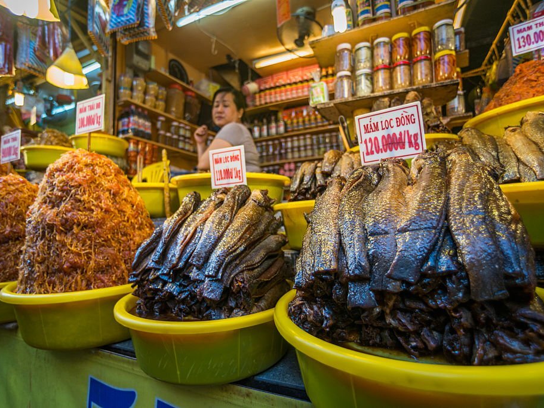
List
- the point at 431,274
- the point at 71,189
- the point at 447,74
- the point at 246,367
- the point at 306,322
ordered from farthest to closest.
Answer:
the point at 447,74 > the point at 71,189 > the point at 246,367 > the point at 306,322 > the point at 431,274

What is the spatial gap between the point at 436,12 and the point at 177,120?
14.0ft

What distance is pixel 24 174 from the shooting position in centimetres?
342

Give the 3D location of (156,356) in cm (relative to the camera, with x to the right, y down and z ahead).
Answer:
(-32, 42, 87)

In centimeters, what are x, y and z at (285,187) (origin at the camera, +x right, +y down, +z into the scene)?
(10, -12, 238)

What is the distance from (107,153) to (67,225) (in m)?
1.94

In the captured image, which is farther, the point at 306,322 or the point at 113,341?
the point at 113,341

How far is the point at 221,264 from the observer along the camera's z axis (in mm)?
919

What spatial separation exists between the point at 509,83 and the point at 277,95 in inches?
189

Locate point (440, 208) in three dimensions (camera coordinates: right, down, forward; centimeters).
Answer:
(35, 1, 64)

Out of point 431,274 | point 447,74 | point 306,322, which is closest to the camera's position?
point 431,274

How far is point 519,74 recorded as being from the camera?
1.66m

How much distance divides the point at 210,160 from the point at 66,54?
3.01 metres

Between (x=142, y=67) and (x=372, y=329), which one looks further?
(x=142, y=67)

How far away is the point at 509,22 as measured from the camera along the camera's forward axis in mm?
2898

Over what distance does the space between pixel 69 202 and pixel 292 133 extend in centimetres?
491

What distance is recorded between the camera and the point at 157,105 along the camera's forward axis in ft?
17.4

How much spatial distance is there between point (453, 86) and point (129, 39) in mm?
3293

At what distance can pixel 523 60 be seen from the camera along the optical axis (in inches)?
90.6

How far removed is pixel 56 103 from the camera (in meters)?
6.55

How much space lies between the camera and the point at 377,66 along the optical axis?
9.67 feet

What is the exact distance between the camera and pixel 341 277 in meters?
0.66

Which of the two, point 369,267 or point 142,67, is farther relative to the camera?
point 142,67
